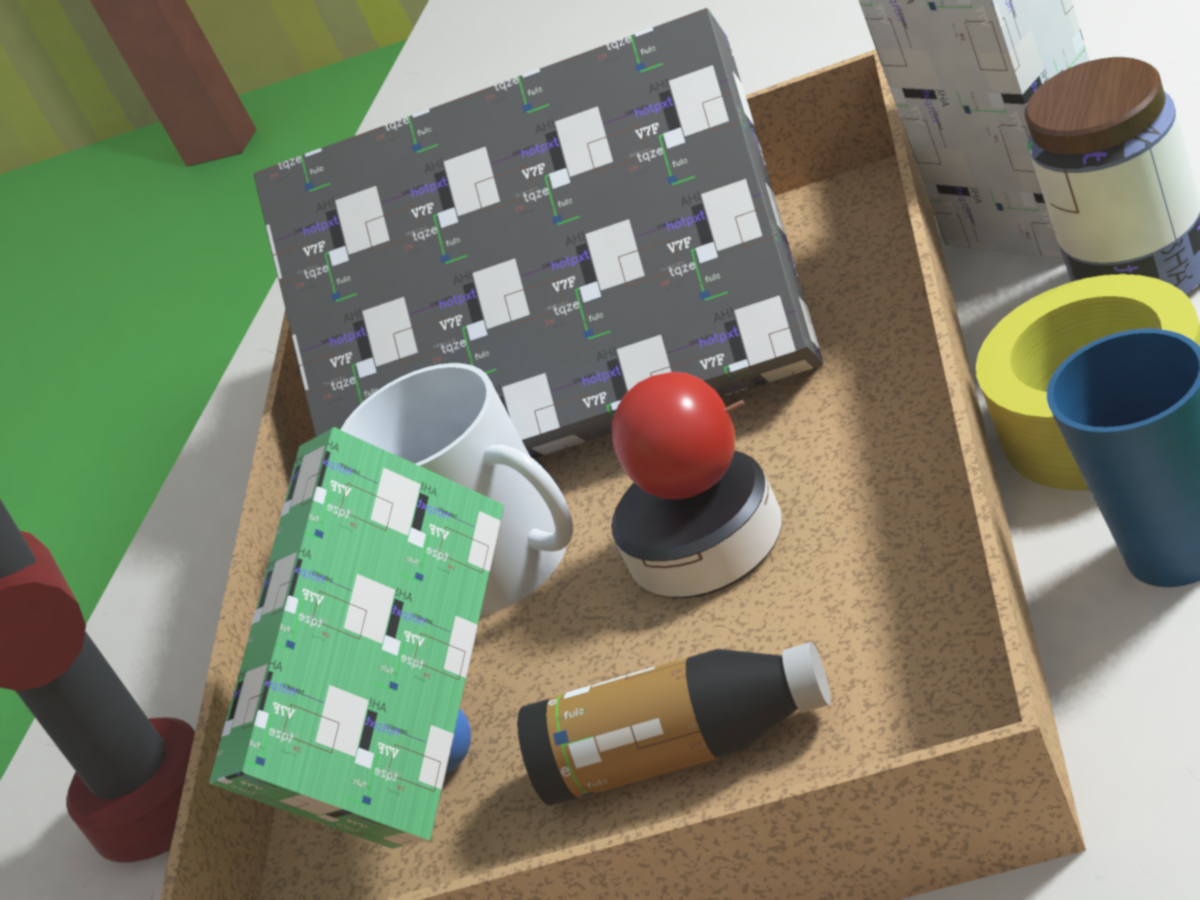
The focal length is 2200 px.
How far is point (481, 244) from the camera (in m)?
1.250
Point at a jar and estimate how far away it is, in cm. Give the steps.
Position in the image: (1116, 172)
Edge pixels: (1083, 62), (1141, 275)
Span in the image = sqrt((1141 - 1083)**2 + (275 - 62)**2) = 221 px
True span ~ 11.5 cm
Distance = focal length * true span / span in the image = 2200 * 11.5 / 221 = 114.5 cm
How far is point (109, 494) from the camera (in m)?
3.027
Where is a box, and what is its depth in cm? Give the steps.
Position in the image: (547, 241)
Edge pixels: (292, 338), (770, 184)
Span in the image = sqrt((770 - 292)**2 + (338 - 184)**2) = 502 px
True span ~ 29.0 cm
Distance = focal length * true span / span in the image = 2200 * 29.0 / 502 = 127.1 cm
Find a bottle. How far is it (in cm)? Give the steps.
Position in the image: (664, 718)
Edge pixels: (523, 759), (824, 672)
Span in the image = sqrt((824 - 523)**2 + (759 - 672)**2) = 313 px
True span ~ 14.5 cm
Distance = focal length * true span / span in the image = 2200 * 14.5 / 313 = 101.9 cm
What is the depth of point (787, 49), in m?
1.560
